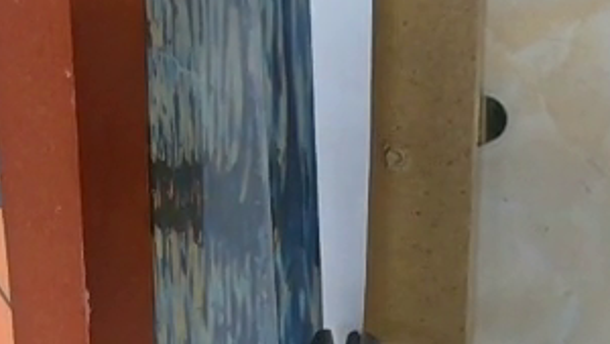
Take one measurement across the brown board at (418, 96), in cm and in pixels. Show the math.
Physical size ≈ 1.8 cm
Edges: (372, 96), (480, 98)
Size in pixels = sqrt((480 - 372)^2 + (98 - 96)^2) = 108 px
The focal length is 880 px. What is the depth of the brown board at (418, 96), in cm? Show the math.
Distance from the camera = focal length * physical size / size in pixels = 880 * 1.8 / 108 = 14.7 cm
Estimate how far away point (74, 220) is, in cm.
16.6
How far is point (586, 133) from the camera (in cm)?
14.1
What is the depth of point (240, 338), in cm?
17.6
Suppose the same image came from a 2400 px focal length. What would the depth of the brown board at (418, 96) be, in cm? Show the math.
Distance from the camera = focal length * physical size / size in pixels = 2400 * 1.8 / 108 = 40.0 cm
